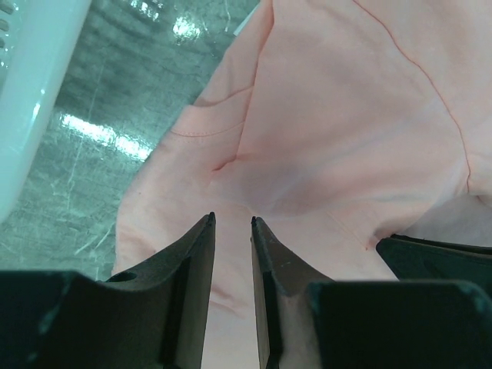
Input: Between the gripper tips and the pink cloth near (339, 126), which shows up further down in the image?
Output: In the image, the gripper tips appear further down.
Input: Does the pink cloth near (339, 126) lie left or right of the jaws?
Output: From what I can see, right.
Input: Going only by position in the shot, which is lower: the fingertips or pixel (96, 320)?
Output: In the shot, pixel (96, 320) appears lower than the fingertips.
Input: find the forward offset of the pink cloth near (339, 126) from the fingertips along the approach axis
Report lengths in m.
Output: Estimated 0.090 m.
